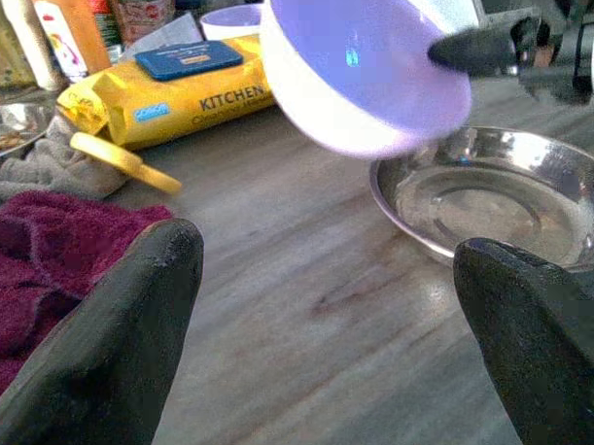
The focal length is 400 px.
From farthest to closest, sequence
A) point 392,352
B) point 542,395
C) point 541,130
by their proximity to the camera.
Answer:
point 541,130, point 392,352, point 542,395

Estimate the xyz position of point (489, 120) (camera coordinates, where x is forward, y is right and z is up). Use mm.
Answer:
(369, 182, 96)

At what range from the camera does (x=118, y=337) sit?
60 mm

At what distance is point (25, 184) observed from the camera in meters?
0.288

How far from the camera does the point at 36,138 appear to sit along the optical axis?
0.344m

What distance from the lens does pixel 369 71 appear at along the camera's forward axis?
246mm

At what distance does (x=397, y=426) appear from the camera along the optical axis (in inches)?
6.53

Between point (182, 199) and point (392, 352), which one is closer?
point (392, 352)

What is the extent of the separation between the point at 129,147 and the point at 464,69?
0.856 feet

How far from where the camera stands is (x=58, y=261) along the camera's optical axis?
0.219 meters

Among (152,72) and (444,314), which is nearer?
(444,314)

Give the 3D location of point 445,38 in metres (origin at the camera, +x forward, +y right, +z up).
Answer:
(0.248, 0.095, 0.118)

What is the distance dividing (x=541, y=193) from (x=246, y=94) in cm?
25.4

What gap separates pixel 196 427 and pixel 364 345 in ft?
0.281

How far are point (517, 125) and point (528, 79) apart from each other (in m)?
0.172

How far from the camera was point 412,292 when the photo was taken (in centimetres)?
21.8

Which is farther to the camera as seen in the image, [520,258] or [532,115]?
[532,115]

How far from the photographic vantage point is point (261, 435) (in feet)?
0.548

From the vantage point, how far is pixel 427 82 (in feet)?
0.828

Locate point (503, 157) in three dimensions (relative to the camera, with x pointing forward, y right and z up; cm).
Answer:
(28.5, 15.0, 4.7)

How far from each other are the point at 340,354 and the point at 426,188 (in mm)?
135

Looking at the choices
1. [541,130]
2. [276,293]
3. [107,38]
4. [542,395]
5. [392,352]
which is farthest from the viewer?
[107,38]
